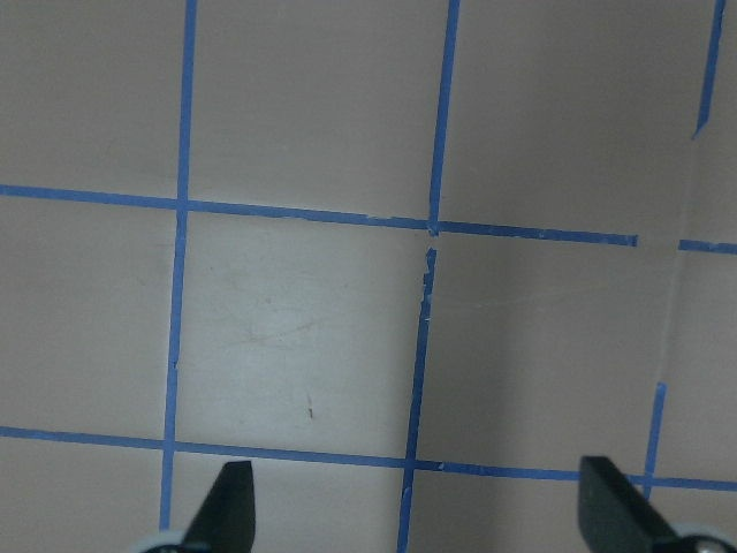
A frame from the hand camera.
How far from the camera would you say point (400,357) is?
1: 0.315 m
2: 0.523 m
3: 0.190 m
2
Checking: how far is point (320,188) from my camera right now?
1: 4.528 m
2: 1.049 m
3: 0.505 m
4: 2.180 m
3
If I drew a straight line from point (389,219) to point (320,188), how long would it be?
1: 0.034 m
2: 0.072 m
2
